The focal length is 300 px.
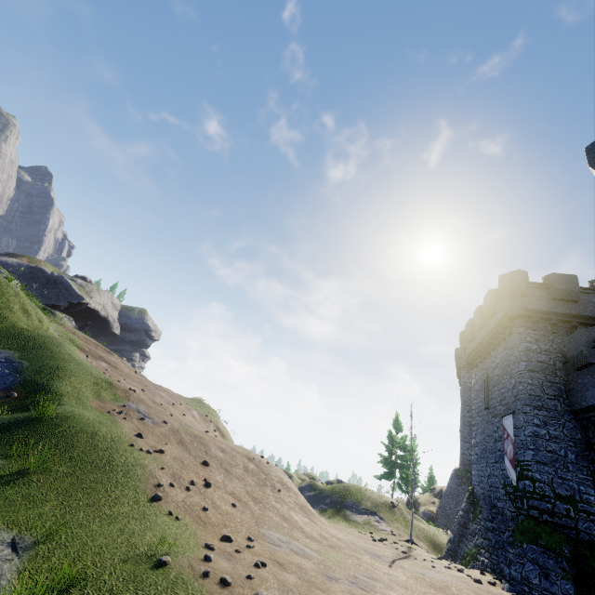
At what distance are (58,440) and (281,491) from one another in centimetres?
960

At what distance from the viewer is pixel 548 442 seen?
52.1ft

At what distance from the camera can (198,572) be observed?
6.29 meters

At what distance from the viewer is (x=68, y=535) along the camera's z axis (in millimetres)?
6355

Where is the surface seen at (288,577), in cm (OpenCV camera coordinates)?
(-22, 683, 725)

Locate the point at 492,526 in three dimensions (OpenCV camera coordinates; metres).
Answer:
(11.82, 13.90, 18.05)

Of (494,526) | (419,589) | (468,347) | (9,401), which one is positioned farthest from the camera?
(468,347)

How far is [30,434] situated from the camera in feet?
30.8

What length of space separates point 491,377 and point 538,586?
1240cm

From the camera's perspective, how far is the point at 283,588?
6570 mm

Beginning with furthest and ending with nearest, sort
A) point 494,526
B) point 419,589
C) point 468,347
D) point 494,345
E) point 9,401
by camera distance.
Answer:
point 468,347, point 494,345, point 494,526, point 9,401, point 419,589

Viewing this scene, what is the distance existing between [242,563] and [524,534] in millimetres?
14757

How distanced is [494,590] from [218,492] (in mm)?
11547

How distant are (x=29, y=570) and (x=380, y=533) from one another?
22554 mm

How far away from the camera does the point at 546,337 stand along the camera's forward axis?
60.5 ft

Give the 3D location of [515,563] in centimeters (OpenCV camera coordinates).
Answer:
(997, 1218, 1360)

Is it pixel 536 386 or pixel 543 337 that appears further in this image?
pixel 543 337

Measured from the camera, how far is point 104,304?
6594cm

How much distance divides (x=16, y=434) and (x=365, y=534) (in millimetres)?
21082

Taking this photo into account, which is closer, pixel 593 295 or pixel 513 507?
pixel 513 507

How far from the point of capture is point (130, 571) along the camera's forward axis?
589cm

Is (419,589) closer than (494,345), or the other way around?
(419,589)

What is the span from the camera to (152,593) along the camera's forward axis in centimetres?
544
